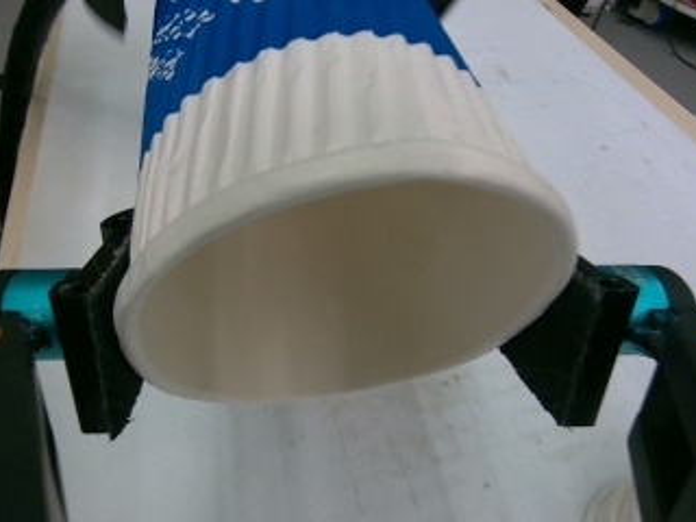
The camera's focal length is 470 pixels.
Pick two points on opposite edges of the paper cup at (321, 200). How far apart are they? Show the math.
Real size ≈ 6.5 cm
Edge pixels: (138, 200), (560, 200)
Size in the image = 560 − 138 = 422 px
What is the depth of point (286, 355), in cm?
11.4
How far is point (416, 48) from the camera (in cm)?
7.6
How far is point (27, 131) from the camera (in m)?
0.302
